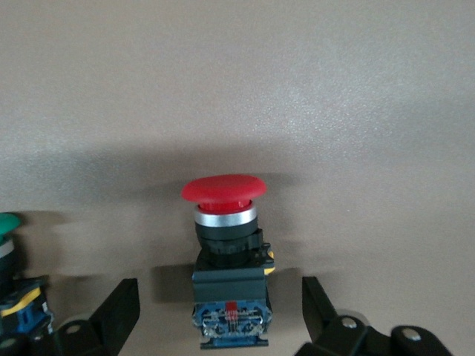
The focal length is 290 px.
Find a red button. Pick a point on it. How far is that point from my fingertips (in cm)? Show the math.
Where the fingertips would meet: at (220, 283), depth ≈ 16.4 cm
Red button: at (220, 194), depth ≈ 12.9 cm
Forward = object depth - fingertip depth = 12.9 - 16.4 = -3.5 cm
Right of the fingertips ≈ 0.2 cm
Down from the fingertips ≈ -5.3 cm
Distance = √(forward² + right² + down²) = √((-3.5)² + 0.2² + (-5.3)²) = 6.4 cm
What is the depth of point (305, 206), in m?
0.156
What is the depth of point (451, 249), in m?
0.158
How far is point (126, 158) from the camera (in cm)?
15.3
